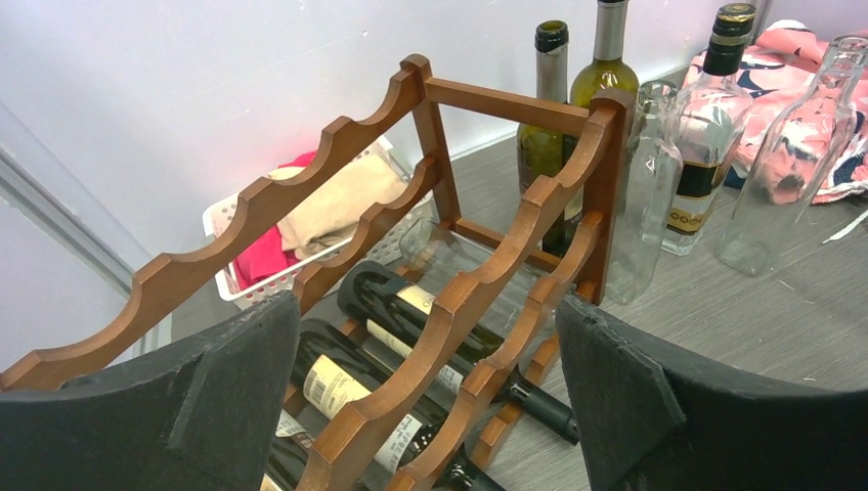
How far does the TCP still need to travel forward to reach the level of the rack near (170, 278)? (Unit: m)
About 0.107 m
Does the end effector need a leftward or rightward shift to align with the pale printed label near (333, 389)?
Left
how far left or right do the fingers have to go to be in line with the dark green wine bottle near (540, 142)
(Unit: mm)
Right: 110 mm
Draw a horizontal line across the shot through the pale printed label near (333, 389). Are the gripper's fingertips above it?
Yes
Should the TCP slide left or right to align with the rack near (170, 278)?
Left
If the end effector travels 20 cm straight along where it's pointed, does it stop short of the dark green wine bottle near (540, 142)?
Yes
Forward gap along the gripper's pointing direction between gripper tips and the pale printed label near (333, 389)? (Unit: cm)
About 8.5 cm
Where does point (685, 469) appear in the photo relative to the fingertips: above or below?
Below
